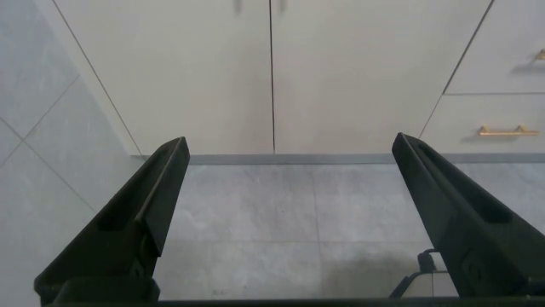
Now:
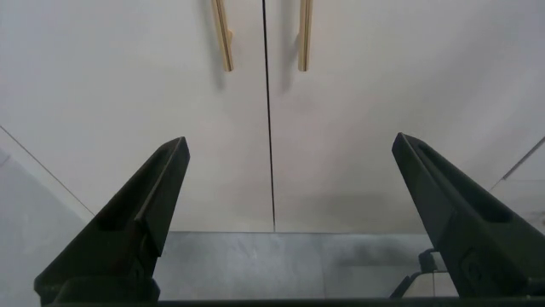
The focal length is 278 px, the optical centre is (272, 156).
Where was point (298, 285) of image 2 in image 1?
[293, 199]
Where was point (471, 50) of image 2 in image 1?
out of view
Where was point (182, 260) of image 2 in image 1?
[200, 183]
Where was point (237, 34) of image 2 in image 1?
out of view
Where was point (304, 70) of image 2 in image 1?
out of view
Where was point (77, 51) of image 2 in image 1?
out of view
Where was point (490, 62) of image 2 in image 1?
out of view
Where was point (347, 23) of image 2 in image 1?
out of view
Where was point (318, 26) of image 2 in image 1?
out of view
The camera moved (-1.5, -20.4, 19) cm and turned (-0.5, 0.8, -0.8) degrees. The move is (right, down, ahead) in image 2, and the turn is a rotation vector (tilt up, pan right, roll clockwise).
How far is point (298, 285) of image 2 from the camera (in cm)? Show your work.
Same point in image 1: (293, 199)
Lens distortion: small
With the camera's turn undone = (293, 199) rotated by (0.5, -0.8, 0.8) degrees = (288, 197)
Parallax in y = 197 - 285 = -88 px
Pixels from centre = 197 - 156 = 41 px
Depth = (focal length · move down - pixels from centre · move ahead) / parallax = (278 · (-20.4) - 41 · 19) / (-88) = (-5671.2 - 779) / (-88) = -6450.2 / (-88) = 73.3 cm
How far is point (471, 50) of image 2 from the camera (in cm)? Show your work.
Same point in image 1: out of view, so can't triangulate
Depth by eye ≈ 31.3 cm
